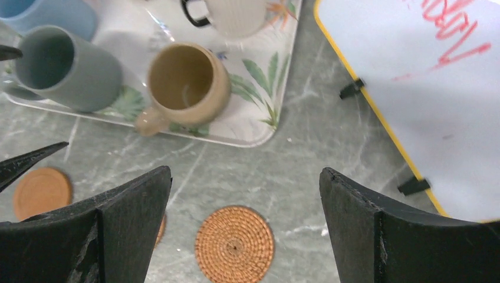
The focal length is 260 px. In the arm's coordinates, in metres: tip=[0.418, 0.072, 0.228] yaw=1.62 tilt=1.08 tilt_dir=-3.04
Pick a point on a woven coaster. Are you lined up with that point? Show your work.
Woven coaster: pixel (234, 241)
Where the gripper would land if it went straight down: (267, 185)
Gap right in the image ≈ -0.045 m
Gap up in the image ≈ -0.076 m
Image right, in the arm's axes = (cos(yaw), sin(yaw)) = (cos(1.62), sin(1.62)) = (-0.049, 0.999)
Image up, in the arm's axes = (-sin(yaw), cos(yaw)) = (-0.999, -0.049)
Move = gap right * image right + gap up * image up = -0.045 * (-0.049, 0.999) + (-0.076) * (-0.999, -0.049) = (0.078, -0.041) m
Goal = tip + move = (0.418, 0.072) + (0.078, -0.041) = (0.496, 0.031) m
Length of the move = sqrt(0.078^2 + (-0.041)^2) = 0.088 m
Lined up (within 0.02 m)? 0.088 >= 0.02, so no
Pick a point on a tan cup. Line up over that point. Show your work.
Tan cup: pixel (188, 76)
Where the gripper would land if it went straight down: (267, 185)
Gap right in the image ≈ -0.107 m
Gap up in the image ≈ 0.148 m
Image right, in the arm's axes = (cos(yaw), sin(yaw)) = (cos(1.62), sin(1.62)) = (-0.049, 0.999)
Image up, in the arm's axes = (-sin(yaw), cos(yaw)) = (-0.999, -0.049)
Move = gap right * image right + gap up * image up = -0.107 * (-0.049, 0.999) + 0.148 * (-0.999, -0.049) = (-0.143, -0.114) m
Goal = tip + move = (0.418, 0.072) + (-0.143, -0.114) = (0.275, -0.042) m
Length of the move = sqrt((-0.143)^2 + (-0.114)^2) = 0.183 m
Lined up before the move (within 0.02 m)? 0.183 >= 0.02, so no
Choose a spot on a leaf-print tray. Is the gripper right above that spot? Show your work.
Leaf-print tray: pixel (141, 25)
Where the gripper would land if it went straight down: (267, 185)
Gap right in the image ≈ -0.202 m
Gap up in the image ≈ 0.256 m
Image right, in the arm's axes = (cos(yaw), sin(yaw)) = (cos(1.62), sin(1.62)) = (-0.049, 0.999)
Image up, in the arm's axes = (-sin(yaw), cos(yaw)) = (-0.999, -0.049)
Move = gap right * image right + gap up * image up = -0.202 * (-0.049, 0.999) + 0.256 * (-0.999, -0.049) = (-0.246, -0.214) m
Goal = tip + move = (0.418, 0.072) + (-0.246, -0.214) = (0.172, -0.142) m
Length of the move = sqrt((-0.246)^2 + (-0.214)^2) = 0.326 m
Lined up (within 0.02 m)? 0.326 >= 0.02, so no
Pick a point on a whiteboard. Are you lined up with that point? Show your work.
Whiteboard: pixel (417, 46)
Where the gripper would land if it went straight down: (267, 185)
Gap right in the image ≈ 0.175 m
Gap up in the image ≈ 0.148 m
Image right, in the arm's axes = (cos(yaw), sin(yaw)) = (cos(1.62), sin(1.62)) = (-0.049, 0.999)
Image up, in the arm's axes = (-sin(yaw), cos(yaw)) = (-0.999, -0.049)
Move = gap right * image right + gap up * image up = 0.175 * (-0.049, 0.999) + 0.148 * (-0.999, -0.049) = (-0.156, 0.168) m
Goal = tip + move = (0.418, 0.072) + (-0.156, 0.168) = (0.262, 0.240) m
Length of the move = sqrt((-0.156)^2 + 0.168^2) = 0.229 m
Lined up (within 0.02 m)? 0.229 >= 0.02, so no
